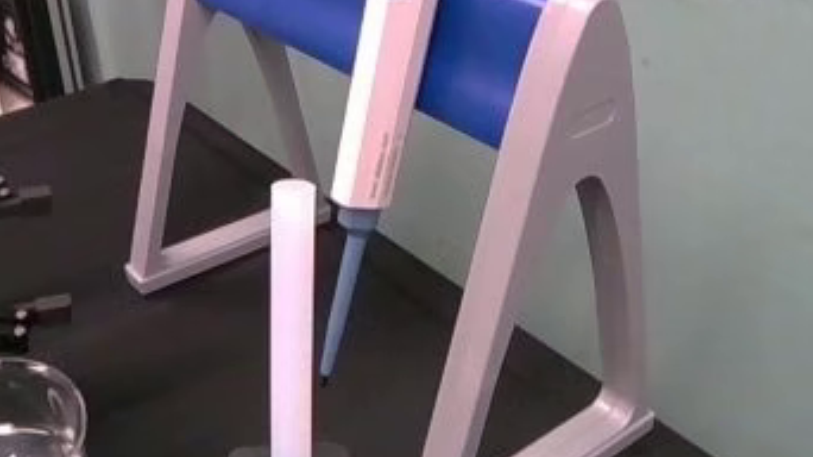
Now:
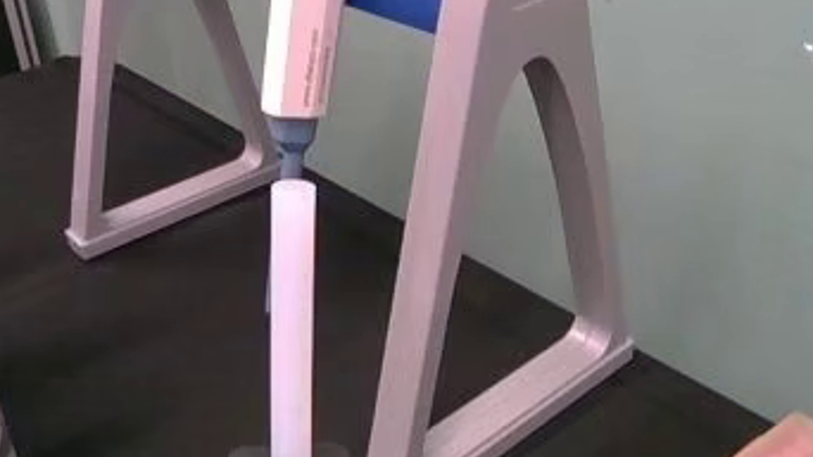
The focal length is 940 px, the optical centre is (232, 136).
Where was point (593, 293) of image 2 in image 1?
[619, 368]
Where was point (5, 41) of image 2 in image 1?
[49, 42]
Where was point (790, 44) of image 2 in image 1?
out of view
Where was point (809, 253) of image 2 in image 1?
out of view
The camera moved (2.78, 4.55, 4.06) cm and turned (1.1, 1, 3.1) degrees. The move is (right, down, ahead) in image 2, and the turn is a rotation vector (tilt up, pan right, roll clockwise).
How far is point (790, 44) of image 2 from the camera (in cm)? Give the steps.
Same point in image 1: out of view, so can't triangulate
Depth by eye ~ 63.1 cm
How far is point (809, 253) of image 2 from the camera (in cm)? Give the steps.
Same point in image 1: out of view, so can't triangulate
Depth by eye ~ 67.7 cm
